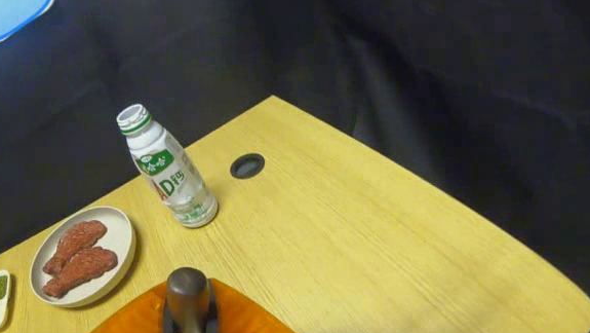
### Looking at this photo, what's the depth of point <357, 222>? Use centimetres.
37.1 centimetres

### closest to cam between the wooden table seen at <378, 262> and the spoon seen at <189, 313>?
the spoon

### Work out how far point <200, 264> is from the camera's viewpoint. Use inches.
14.7 inches

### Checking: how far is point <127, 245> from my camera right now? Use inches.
16.0 inches

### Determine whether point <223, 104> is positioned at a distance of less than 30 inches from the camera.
yes

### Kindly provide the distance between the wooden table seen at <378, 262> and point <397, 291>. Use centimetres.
4.3 centimetres

